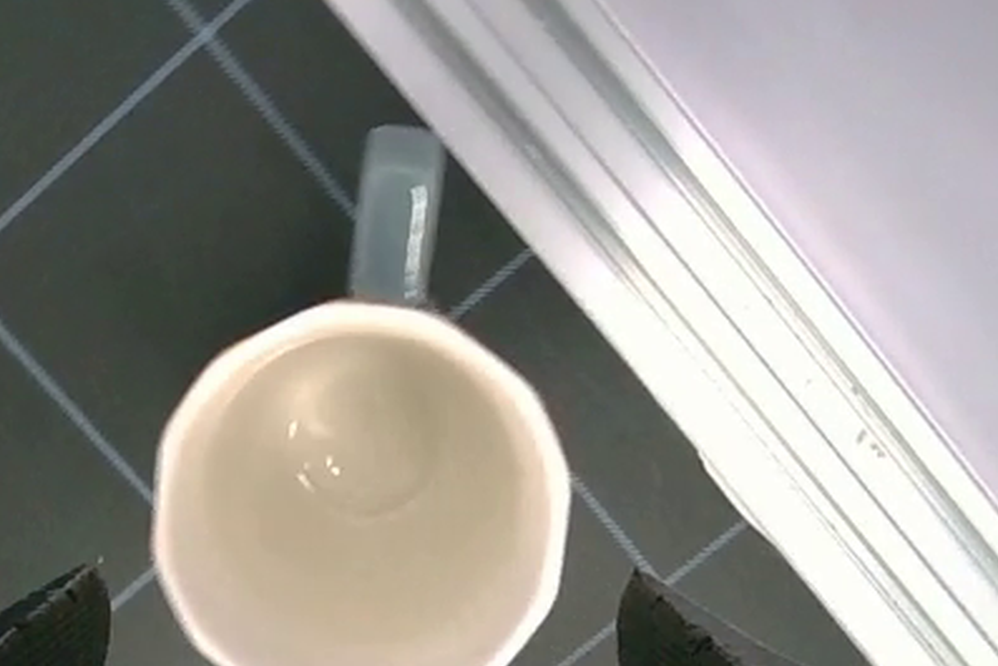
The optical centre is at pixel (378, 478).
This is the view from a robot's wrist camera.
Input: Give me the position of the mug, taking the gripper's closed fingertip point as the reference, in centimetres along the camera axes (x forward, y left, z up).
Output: (15.1, 0.3, 0.6)
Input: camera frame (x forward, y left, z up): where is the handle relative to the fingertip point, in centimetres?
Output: (4.6, -0.8, 8.2)
